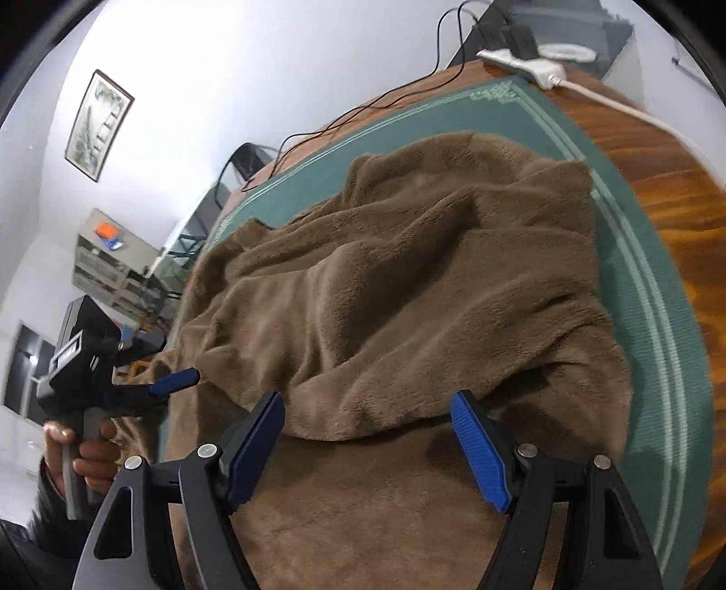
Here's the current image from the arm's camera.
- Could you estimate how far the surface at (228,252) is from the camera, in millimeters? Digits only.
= 356
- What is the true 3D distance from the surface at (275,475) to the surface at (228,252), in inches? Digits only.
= 12.0
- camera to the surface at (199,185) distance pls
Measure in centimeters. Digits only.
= 203.7
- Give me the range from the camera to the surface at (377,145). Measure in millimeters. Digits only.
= 355
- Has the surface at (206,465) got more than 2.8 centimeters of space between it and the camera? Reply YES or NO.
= YES
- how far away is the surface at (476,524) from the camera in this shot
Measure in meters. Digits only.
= 0.104
